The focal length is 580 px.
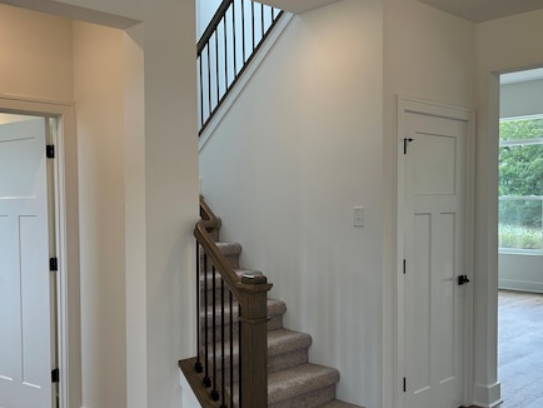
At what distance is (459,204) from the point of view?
424 cm

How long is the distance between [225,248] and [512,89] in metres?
7.11

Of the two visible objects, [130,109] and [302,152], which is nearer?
[130,109]

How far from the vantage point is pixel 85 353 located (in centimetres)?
374

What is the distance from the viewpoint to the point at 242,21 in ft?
16.0

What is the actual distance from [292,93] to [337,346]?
170cm

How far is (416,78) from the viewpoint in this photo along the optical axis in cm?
381

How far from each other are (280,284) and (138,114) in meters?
1.73

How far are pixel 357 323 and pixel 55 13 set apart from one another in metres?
2.45

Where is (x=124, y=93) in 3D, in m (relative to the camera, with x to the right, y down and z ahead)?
(-0.77, -0.58, 3.05)

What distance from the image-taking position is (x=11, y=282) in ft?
13.2

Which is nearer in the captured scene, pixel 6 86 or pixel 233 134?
pixel 6 86

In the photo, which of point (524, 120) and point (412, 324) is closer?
point (412, 324)

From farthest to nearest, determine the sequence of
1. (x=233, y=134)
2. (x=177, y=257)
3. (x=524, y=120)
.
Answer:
1. (x=524, y=120)
2. (x=233, y=134)
3. (x=177, y=257)

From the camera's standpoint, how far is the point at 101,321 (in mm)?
3615

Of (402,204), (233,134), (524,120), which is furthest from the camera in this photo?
(524,120)

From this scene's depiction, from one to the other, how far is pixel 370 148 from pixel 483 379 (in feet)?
6.50

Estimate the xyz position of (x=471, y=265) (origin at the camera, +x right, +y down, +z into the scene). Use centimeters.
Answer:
(143, 45, 431)

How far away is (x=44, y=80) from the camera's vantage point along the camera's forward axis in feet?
12.1

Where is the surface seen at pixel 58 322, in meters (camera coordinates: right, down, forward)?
(-1.42, 0.79, 3.79)

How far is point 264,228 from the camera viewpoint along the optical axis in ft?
13.8

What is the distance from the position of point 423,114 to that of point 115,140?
1.97 metres

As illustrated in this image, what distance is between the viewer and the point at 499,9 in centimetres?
401
